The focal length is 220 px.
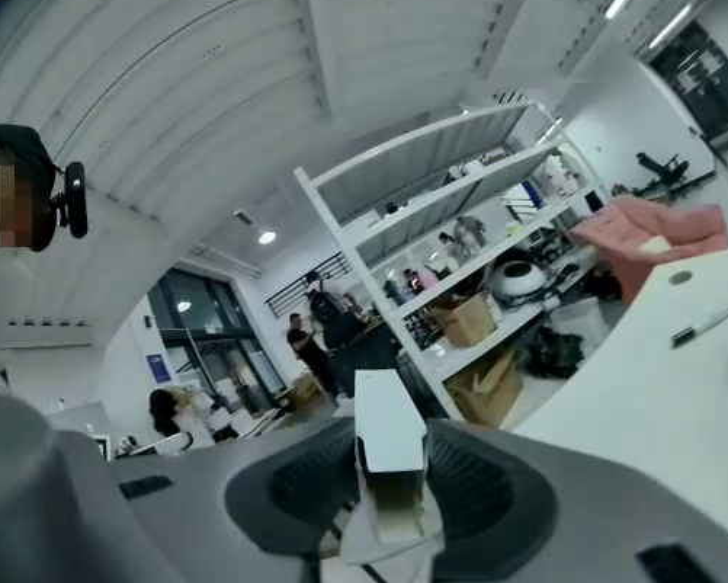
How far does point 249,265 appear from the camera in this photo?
21.579ft

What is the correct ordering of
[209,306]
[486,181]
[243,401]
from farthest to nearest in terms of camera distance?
[209,306]
[243,401]
[486,181]

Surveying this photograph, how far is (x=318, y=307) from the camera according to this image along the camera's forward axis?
7.512 ft

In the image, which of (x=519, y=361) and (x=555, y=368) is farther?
(x=519, y=361)

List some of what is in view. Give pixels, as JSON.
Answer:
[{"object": "small white box", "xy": [390, 436]}]

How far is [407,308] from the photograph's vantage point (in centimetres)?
98.8

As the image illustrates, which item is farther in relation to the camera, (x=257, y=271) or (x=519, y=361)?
(x=257, y=271)

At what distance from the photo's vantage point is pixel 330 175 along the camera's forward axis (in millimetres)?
1125

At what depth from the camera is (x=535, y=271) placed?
1024mm

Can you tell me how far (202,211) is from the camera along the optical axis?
1643 millimetres

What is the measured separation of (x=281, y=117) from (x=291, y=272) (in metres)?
5.83

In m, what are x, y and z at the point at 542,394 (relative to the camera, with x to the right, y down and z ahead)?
(0.967, 0.554, 0.883)

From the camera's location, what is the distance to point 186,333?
11.914 ft

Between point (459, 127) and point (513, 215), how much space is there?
2.90m

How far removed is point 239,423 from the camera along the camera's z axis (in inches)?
112.70

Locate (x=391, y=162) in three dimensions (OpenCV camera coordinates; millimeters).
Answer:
(159, -823, 1287)

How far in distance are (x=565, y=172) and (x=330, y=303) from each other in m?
2.38

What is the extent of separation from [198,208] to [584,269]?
285.3 cm
